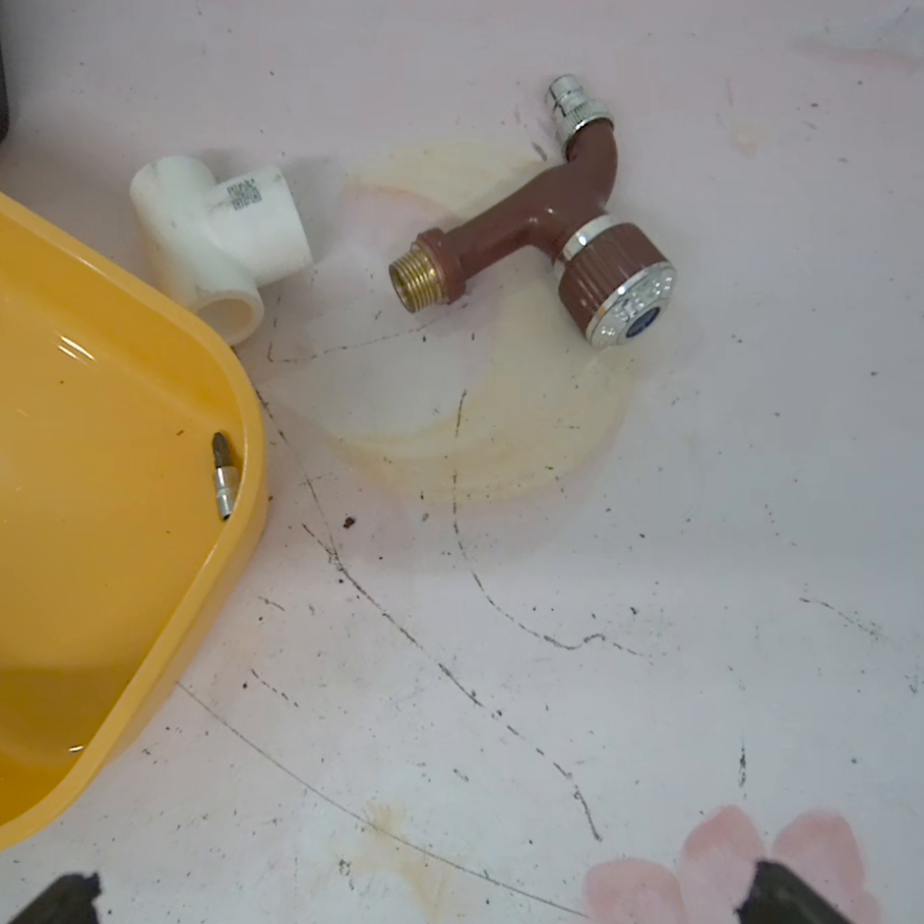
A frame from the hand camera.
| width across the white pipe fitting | 0.057 m |
